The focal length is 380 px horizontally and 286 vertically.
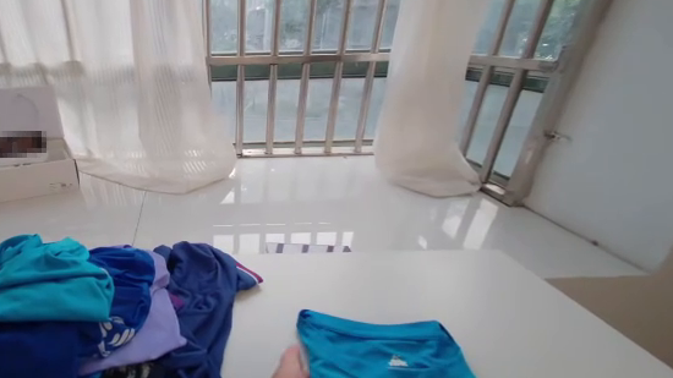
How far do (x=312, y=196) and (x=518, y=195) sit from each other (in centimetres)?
59.0

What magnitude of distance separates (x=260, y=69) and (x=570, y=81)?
70.0 centimetres

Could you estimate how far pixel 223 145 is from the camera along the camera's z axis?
1.12 meters

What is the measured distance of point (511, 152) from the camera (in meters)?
1.15

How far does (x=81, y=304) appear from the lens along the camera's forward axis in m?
0.35

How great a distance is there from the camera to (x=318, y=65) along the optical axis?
45.80 inches

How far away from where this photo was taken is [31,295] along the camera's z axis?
32.2 centimetres

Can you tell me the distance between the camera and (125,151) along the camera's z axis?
3.350 ft

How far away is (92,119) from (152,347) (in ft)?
2.99

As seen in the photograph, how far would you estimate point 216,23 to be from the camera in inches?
39.82

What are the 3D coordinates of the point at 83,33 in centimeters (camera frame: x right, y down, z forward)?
(-65.8, -55.4, 81.1)

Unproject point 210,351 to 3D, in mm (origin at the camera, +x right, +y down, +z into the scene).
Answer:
(-148, 250, 463)

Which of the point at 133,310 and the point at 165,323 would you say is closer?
the point at 133,310

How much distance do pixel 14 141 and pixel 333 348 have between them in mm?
1084

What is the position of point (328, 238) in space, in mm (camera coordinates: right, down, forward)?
(-51, 247, 1628)

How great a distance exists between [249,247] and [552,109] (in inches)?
43.98

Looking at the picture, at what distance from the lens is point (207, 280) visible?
58.2 centimetres

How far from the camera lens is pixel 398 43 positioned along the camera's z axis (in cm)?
111.1

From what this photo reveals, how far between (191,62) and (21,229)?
117.7 cm
